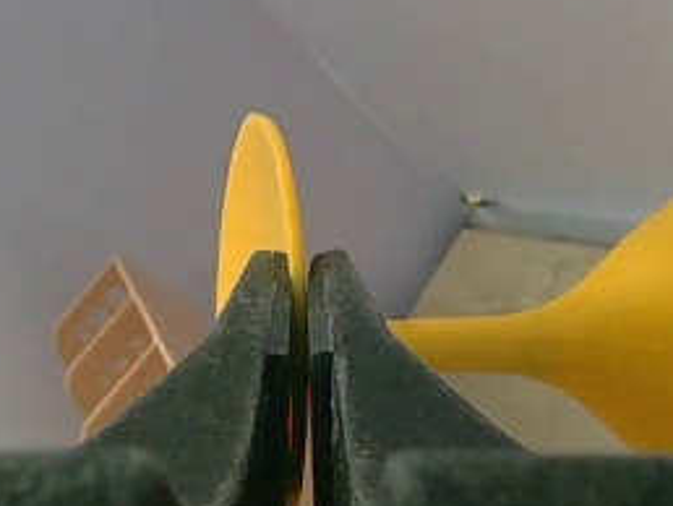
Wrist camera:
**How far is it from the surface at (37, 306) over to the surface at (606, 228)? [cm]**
Roughly 47.4 cm in a straight line.

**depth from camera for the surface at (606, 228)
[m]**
The depth is 0.851 m.

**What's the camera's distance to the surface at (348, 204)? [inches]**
It's about 38.9 in away.

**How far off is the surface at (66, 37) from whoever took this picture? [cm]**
About 82.1 cm from the camera.

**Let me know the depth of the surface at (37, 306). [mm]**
852 mm or so.

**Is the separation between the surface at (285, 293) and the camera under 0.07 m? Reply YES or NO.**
NO

